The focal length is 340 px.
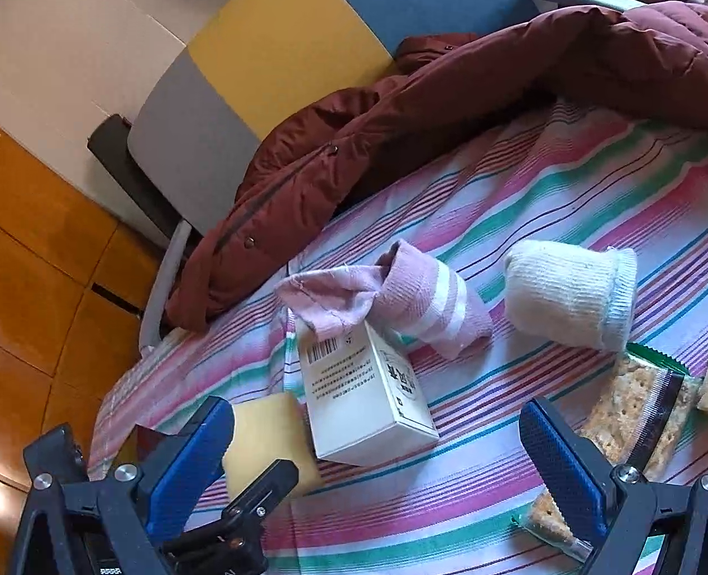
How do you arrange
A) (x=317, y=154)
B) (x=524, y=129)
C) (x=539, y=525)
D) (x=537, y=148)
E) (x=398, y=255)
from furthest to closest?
(x=317, y=154), (x=524, y=129), (x=537, y=148), (x=398, y=255), (x=539, y=525)

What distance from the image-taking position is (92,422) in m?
0.831

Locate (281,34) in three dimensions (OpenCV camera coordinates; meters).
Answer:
(-0.173, -0.569, 0.609)

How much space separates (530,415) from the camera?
9.6cm

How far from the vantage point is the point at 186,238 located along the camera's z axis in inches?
37.26

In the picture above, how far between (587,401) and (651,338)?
50 millimetres

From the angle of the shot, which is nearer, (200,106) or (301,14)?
(301,14)

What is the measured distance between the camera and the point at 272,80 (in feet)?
2.233

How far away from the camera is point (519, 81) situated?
8.44 inches

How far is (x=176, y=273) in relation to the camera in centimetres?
87.6

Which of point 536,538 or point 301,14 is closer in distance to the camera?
point 536,538

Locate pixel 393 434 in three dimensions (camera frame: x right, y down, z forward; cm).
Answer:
(1.8, 7.0, 15.3)

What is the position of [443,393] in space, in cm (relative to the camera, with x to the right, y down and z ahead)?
(5.2, 6.2, 19.1)

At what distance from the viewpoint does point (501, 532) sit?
0.127 metres

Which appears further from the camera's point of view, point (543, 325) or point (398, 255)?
point (398, 255)

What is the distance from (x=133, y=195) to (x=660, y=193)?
1290mm

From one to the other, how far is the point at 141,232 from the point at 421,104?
1490 millimetres

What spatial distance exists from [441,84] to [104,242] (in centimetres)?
144.4

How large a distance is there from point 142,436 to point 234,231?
0.268 metres

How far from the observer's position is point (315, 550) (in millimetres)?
177

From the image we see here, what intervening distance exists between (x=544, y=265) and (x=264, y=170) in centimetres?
35.7

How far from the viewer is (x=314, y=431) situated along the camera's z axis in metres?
0.167

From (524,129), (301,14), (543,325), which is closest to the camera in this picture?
(543,325)
